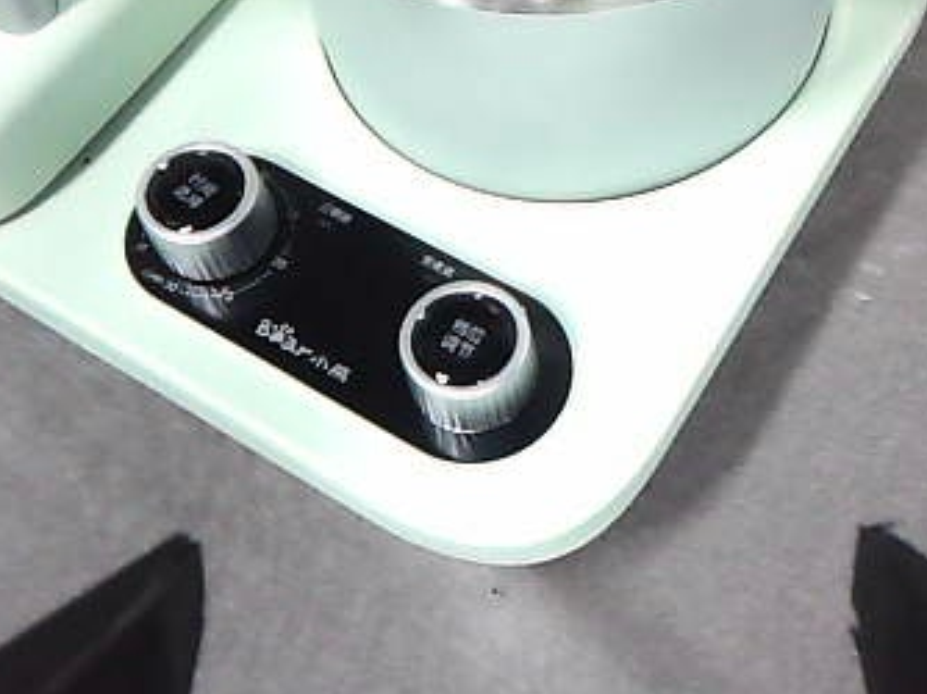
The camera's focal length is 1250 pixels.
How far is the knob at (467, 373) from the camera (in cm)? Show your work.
Real size ≈ 3.7 cm
Opposite edges: (467, 281), (467, 431)
Size in pixels = 431 − 281 = 150 px
Distance from the camera = focal length × real size / size in pixels = 1250 × 3.7 / 150 = 30.8 cm
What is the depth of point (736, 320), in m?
0.331
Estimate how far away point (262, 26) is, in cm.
38.3
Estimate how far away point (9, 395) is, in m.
0.390
